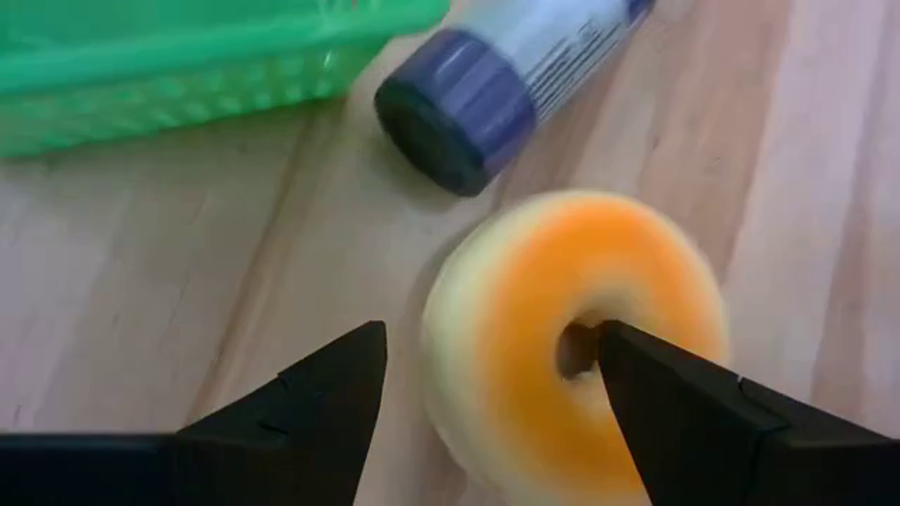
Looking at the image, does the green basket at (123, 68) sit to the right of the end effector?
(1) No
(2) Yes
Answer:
1
